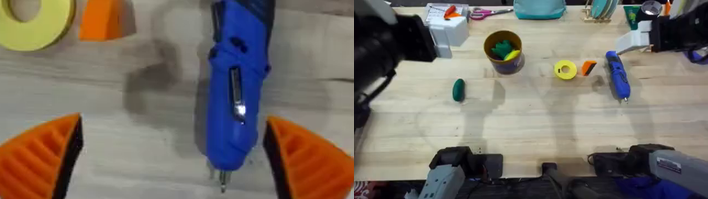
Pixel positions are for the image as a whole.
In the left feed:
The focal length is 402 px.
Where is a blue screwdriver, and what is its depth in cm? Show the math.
Location: (239, 64)
Edges: (208, 58), (268, 64)
Apparent size = √((268 - 208)² + (64 - 58)²) = 60 px
Actual size ≈ 5.3 cm
Depth = focal length · actual size / apparent size = 402 · 5.3 / 60 = 35.5 cm
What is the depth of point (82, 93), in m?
0.40
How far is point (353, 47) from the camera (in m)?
0.38
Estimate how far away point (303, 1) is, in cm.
37.7
